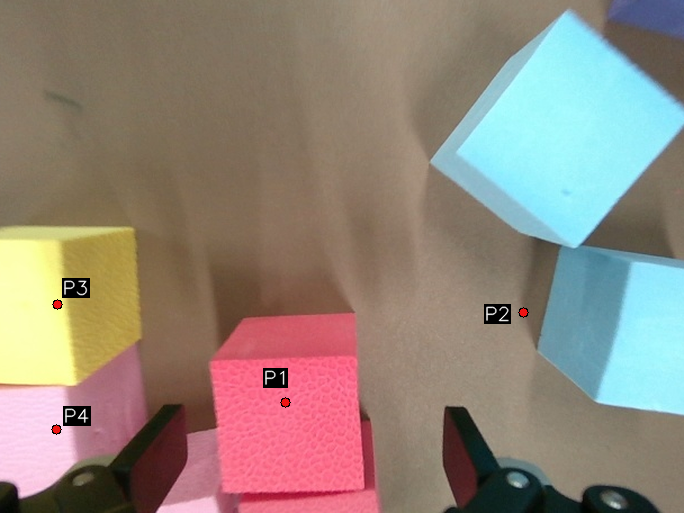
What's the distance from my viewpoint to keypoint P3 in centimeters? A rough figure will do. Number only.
17

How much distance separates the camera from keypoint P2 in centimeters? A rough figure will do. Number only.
23

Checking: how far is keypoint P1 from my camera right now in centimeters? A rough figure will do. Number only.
16

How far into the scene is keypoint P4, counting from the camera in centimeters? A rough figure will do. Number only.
18

